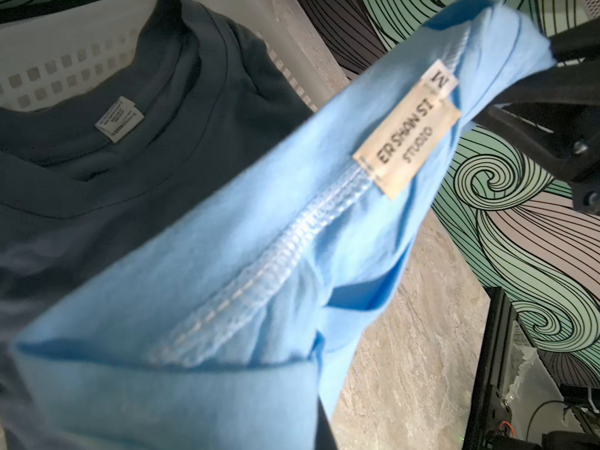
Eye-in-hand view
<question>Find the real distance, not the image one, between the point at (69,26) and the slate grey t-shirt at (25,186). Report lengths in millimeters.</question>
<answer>Somewhere around 96 millimetres.</answer>
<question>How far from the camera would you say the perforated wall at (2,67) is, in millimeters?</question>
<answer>Roughly 153 millimetres.</answer>
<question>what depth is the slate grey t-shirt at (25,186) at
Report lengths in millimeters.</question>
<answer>Roughly 160 millimetres from the viewpoint.</answer>
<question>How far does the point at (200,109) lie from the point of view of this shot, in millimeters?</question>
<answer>The camera is 245 millimetres from the point at (200,109).</answer>
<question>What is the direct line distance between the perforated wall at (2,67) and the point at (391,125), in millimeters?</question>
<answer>The distance is about 210 millimetres.</answer>
